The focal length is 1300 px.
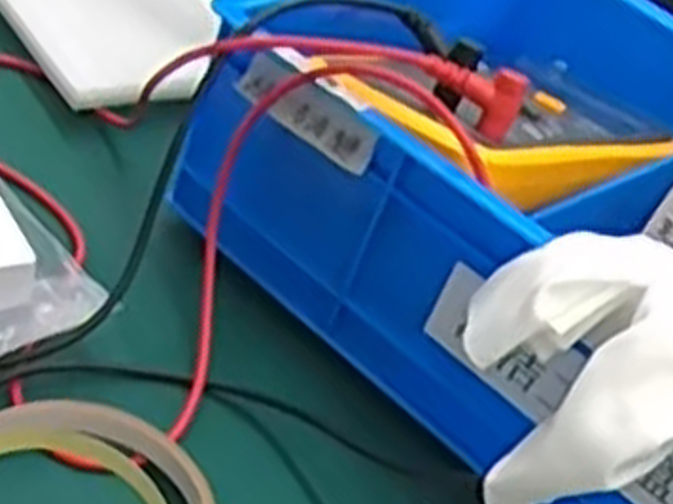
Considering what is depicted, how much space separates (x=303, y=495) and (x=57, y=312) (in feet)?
0.337

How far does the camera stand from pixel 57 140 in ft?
1.714

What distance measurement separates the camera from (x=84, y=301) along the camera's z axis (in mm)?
430

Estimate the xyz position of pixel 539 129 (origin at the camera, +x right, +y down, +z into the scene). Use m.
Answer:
(0.068, -0.042, 0.467)

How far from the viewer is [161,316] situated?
1.500 feet

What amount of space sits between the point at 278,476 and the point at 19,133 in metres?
0.184

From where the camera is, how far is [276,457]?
438 mm

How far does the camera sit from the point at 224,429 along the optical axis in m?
0.432

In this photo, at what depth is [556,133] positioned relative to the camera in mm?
484

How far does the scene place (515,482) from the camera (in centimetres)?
36.3

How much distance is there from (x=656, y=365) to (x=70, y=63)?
0.278m

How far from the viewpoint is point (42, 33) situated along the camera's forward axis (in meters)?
0.535

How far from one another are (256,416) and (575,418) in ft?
0.402

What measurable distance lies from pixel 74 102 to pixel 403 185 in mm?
170

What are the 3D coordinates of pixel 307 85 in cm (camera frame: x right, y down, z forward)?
(-1.0, -5.4, 43.0)

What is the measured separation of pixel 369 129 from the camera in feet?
1.403

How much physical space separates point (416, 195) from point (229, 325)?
0.111 m

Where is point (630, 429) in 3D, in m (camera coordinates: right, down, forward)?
(0.075, 0.046, 0.348)
